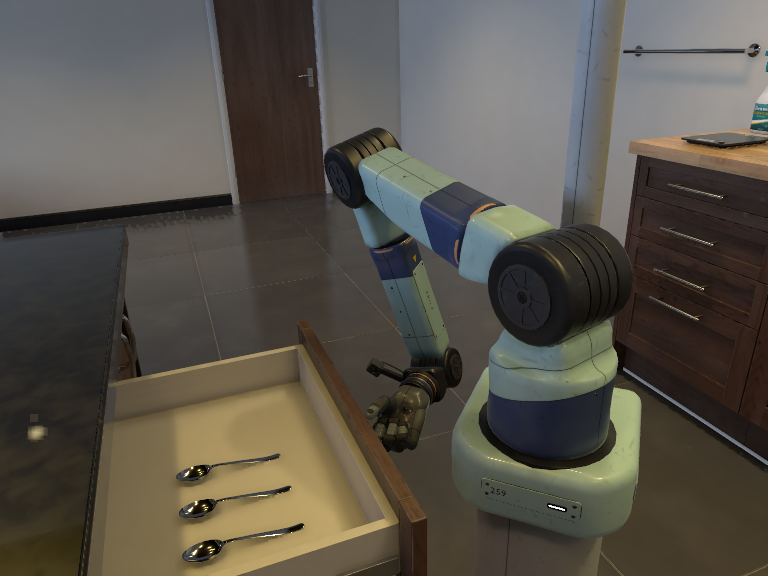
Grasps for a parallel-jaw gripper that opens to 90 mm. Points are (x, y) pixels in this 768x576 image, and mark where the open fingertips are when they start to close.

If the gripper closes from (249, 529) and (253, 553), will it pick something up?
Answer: Yes

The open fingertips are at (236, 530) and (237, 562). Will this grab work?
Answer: Yes

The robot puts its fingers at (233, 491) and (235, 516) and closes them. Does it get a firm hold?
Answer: Yes

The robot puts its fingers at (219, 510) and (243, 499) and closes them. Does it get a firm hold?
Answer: No

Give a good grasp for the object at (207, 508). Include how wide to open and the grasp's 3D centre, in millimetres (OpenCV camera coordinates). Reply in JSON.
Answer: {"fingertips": [[221, 496], [238, 514]], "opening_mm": 43, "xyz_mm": [-194, 274, 723]}

